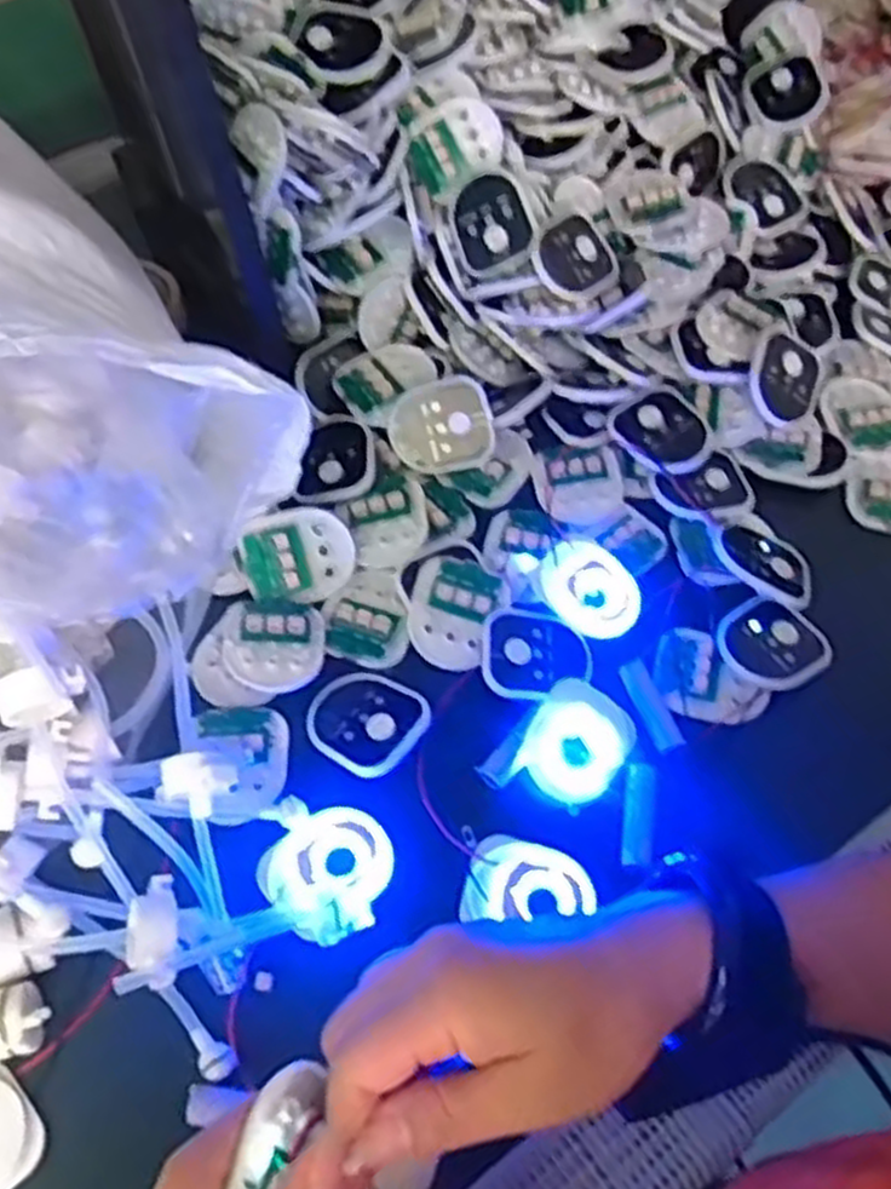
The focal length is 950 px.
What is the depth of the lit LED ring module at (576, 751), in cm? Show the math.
Opposite edges: (608, 697), (544, 794)
True span ≈ 5.7 cm
Span in the image = √((608 − 544)² + (794 − 697)²) = 116 px
Distance = focal length × true span / span in the image = 950 × 5.7 / 116 = 46.7 cm
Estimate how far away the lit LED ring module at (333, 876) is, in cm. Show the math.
Opposite edges: (325, 808), (325, 946)
True span ≈ 6.1 cm
Span in the image = 946 − 808 = 138 px
Distance = focal length × true span / span in the image = 950 × 6.1 / 138 = 42.0 cm
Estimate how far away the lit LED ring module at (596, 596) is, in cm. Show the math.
Opposite edges: (549, 550), (629, 630)
True span ≈ 6.1 cm
Span in the image = √((629 − 549)² + (630 − 550)²) = 113 px
Distance = focal length × true span / span in the image = 950 × 6.1 / 113 = 51.3 cm
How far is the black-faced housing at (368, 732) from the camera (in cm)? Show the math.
Opposite edges: (320, 689), (411, 750)
True span ≈ 5.4 cm
Span in the image = √((411 − 320)² + (750 − 689)²) = 110 px
Distance = focal length × true span / span in the image = 950 × 5.4 / 110 = 46.6 cm
